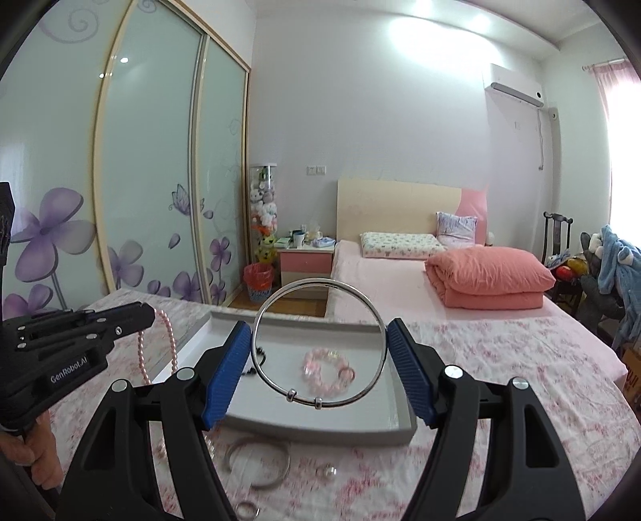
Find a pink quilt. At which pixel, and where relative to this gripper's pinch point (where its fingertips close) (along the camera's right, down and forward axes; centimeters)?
(489, 277), offset (79.9, 4.3, 84.2)

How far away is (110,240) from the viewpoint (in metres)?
0.793

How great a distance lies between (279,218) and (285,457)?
2215 mm

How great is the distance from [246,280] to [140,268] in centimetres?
104.7

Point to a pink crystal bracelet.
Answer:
[325,367]

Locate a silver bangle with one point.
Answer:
(321, 405)

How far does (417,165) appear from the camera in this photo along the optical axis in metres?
2.016

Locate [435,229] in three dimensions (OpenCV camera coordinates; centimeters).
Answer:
(104.7, -27.7, 207.1)

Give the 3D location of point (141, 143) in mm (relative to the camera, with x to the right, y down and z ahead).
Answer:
(-897, -587, 896)

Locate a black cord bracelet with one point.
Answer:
(262, 352)

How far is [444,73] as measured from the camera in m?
1.682

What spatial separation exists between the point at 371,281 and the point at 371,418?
1181mm

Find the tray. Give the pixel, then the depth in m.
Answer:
(321, 431), 0.193 m

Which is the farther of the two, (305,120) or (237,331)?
(305,120)

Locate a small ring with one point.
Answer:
(246, 509)

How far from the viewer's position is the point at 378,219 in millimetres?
2120

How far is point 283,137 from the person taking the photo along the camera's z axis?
2072 mm

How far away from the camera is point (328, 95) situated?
1.911 meters

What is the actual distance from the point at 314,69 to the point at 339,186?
1214mm

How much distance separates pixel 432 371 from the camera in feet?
0.245

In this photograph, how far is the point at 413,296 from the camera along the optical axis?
1205mm

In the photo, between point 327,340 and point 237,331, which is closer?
point 237,331

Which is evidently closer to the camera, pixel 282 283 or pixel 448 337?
pixel 448 337
